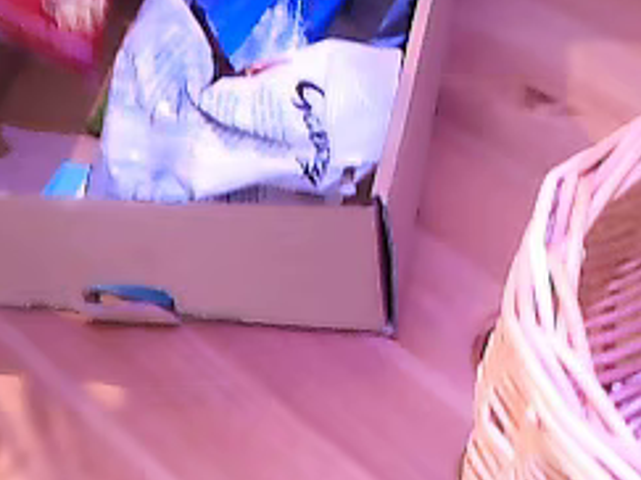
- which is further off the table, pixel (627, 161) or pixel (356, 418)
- pixel (627, 161)
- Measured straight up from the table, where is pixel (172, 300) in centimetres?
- ~1.7 cm
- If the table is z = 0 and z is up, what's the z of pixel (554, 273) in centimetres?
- ~12.6 cm
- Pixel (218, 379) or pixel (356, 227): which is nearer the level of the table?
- pixel (218, 379)
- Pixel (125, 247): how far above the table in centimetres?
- ~4.6 cm
